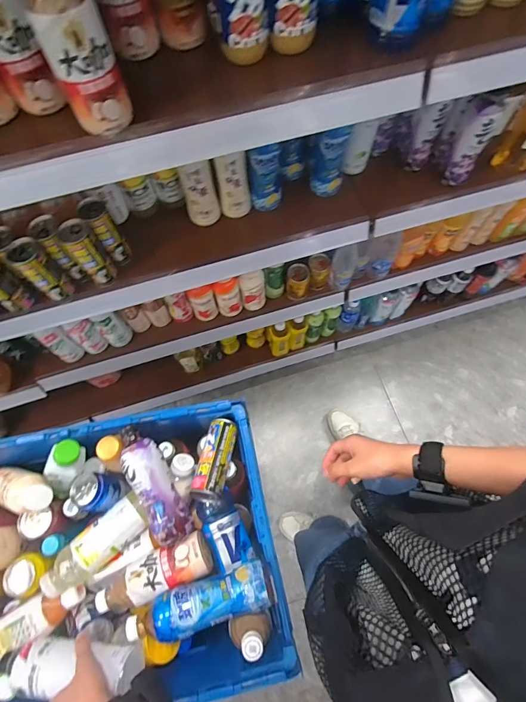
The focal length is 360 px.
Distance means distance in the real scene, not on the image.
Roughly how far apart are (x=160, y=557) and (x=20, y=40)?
2.322ft

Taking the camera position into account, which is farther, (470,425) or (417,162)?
(470,425)

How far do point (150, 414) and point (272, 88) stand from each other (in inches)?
22.35

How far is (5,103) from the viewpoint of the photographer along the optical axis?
46.0cm

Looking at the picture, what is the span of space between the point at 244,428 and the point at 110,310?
0.453 metres

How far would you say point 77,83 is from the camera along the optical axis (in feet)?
1.315

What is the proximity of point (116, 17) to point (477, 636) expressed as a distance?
73.0cm

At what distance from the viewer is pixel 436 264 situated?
111.0 cm

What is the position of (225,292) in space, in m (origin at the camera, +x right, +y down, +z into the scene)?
(-0.093, -0.145, 0.909)

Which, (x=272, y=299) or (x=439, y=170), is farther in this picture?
(x=272, y=299)

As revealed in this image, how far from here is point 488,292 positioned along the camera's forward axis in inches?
52.58

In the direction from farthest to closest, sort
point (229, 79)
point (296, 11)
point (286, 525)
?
point (286, 525) → point (229, 79) → point (296, 11)

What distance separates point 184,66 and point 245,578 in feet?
2.496

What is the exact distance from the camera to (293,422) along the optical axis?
4.431ft

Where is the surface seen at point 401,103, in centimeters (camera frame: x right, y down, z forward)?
(20.1, -35.8, 52.7)

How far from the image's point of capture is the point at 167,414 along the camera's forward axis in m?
0.640

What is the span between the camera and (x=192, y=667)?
60.5 cm

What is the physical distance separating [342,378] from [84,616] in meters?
1.057

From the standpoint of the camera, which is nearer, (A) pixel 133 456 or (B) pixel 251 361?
(A) pixel 133 456

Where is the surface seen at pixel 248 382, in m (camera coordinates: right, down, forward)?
(-0.054, 0.123, 1.405)

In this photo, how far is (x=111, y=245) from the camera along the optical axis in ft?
2.249

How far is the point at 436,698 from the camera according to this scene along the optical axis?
0.206 m

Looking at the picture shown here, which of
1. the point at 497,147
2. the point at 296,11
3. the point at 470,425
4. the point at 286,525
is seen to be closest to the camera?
the point at 296,11
